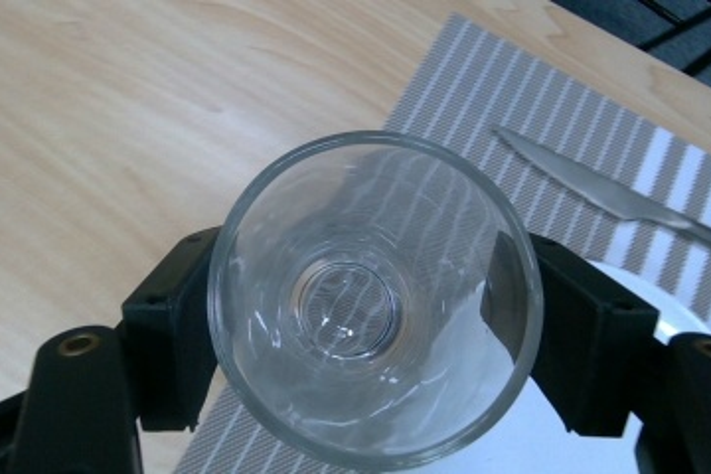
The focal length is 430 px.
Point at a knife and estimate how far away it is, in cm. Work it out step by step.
Location: (603, 192)
Edges: (608, 212), (622, 183)
Size in the image = √((622 − 608)² + (212 − 183)²) = 32 px
Actual size ≈ 2.0 cm
Distance from the camera = focal length × actual size ÷ size in the image = 430 × 2.0 ÷ 32 = 26.9 cm
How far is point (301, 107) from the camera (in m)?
0.256
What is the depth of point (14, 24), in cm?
25.3
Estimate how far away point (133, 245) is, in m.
0.229
